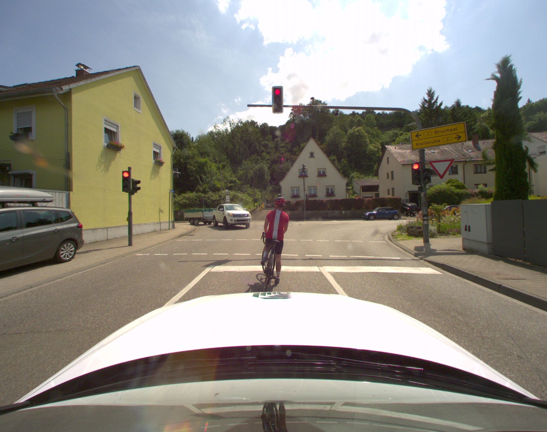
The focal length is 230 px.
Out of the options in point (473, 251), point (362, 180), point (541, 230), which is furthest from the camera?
point (362, 180)

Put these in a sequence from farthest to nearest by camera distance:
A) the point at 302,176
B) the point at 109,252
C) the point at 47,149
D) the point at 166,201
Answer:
the point at 302,176 → the point at 166,201 → the point at 47,149 → the point at 109,252

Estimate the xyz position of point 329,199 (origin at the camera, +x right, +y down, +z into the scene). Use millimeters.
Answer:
(7012, -2086, 29193)

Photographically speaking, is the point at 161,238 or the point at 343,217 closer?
the point at 161,238

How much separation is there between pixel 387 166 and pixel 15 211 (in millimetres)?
43123

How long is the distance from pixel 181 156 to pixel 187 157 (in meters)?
1.38

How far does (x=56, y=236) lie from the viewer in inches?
253

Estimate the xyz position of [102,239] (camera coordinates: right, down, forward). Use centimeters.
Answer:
(-794, 106, 1063)

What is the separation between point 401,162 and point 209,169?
31549mm

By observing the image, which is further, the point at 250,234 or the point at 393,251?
the point at 250,234

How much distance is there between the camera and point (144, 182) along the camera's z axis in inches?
542

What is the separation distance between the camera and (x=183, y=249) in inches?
344

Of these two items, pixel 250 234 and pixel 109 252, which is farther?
pixel 250 234

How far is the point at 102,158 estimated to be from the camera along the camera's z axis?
34.7ft

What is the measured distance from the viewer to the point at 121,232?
38.8 feet

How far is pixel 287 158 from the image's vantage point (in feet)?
218

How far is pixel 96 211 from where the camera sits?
407 inches

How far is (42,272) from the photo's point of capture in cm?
578

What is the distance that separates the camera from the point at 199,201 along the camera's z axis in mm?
33637

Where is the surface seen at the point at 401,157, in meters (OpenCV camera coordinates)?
(18.99, -8.62, 34.66)

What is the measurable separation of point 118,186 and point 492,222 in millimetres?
14827

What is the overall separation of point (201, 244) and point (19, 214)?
210 inches

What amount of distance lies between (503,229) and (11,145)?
17.8 meters
